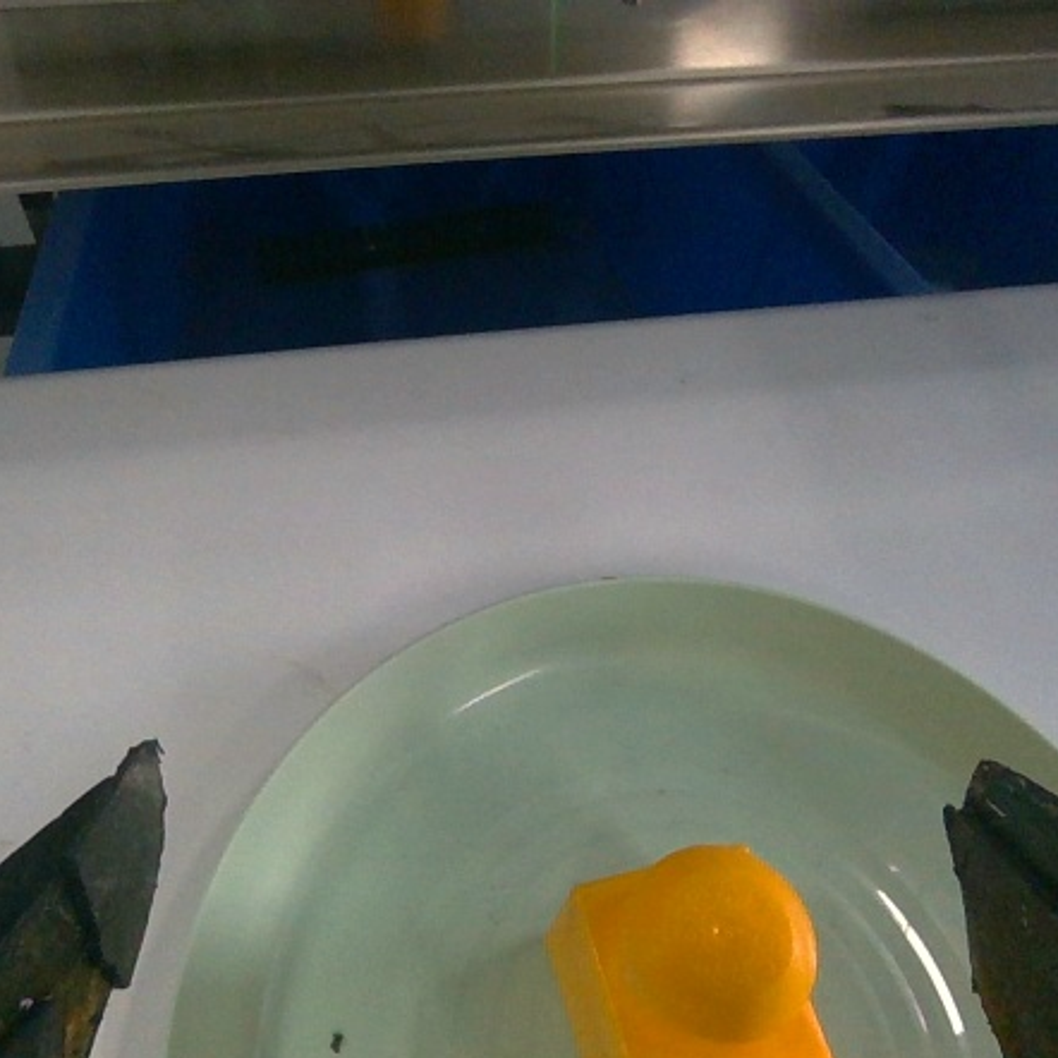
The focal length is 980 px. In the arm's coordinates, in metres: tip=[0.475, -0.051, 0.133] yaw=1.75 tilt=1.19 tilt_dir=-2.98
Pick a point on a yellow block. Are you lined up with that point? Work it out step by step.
Yellow block: pixel (712, 992)
Where the gripper would land, going straight down: (515, 1034)
Error right in the image ≈ 0.023 m
Error up in the image ≈ -0.006 m, after correcting for the viewing angle (in raw pixels, the point is above the landing spot)
Image right, in the arm's axes = (cos(yaw), sin(yaw)) = (cos(1.75), sin(1.75)) = (-0.178, 0.984)
Image up, in the arm's axes = (-sin(yaw), cos(yaw)) = (-0.984, -0.178)
Move = error right × image right + error up × image up = 0.023 × (-0.178, 0.984) + (-0.006) × (-0.984, -0.178) = (0.002, 0.024) m
Target = tip + move = (0.475, -0.051) + (0.002, 0.024) = (0.477, -0.027) m
Distance to move = √(0.002² + 0.024²) = 0.024 m
Lined up (within 0.02 m)? 0.024 ≥ 0.02, so no
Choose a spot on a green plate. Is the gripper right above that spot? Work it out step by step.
Green plate: pixel (398, 838)
Where the gripper would land, going straight down: (515, 1034)
Error right in the image ≈ -0.022 m
Error up in the image ≈ 0.036 m
Image right, in the arm's axes = (cos(yaw), sin(yaw)) = (cos(1.75), sin(1.75)) = (-0.178, 0.984)
Image up, in the arm's axes = (-sin(yaw), cos(yaw)) = (-0.984, -0.178)
Move = error right × image right + error up × image up = -0.022 × (-0.178, 0.984) + 0.036 × (-0.984, -0.178) = (-0.032, -0.028) m
Target = tip + move = (0.475, -0.051) + (-0.032, -0.028) = (0.443, -0.079) m
Distance to move = √((-0.032)² + (-0.028)²) = 0.043 m
Lined up (within 0.02 m)? 0.043 ≥ 0.02, so no
